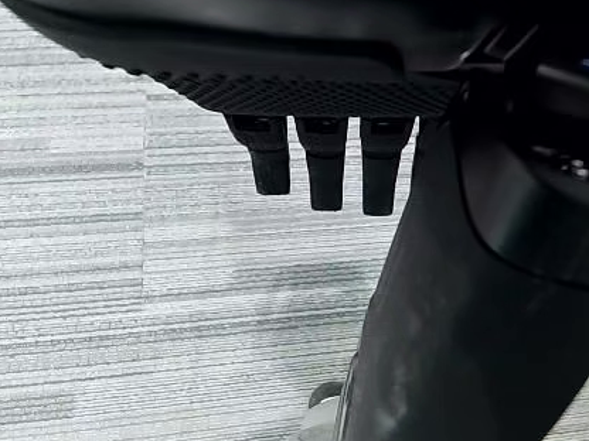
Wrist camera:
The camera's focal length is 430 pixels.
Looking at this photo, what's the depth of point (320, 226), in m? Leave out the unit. 0.549
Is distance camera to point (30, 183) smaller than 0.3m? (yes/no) no
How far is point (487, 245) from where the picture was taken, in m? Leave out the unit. 0.061
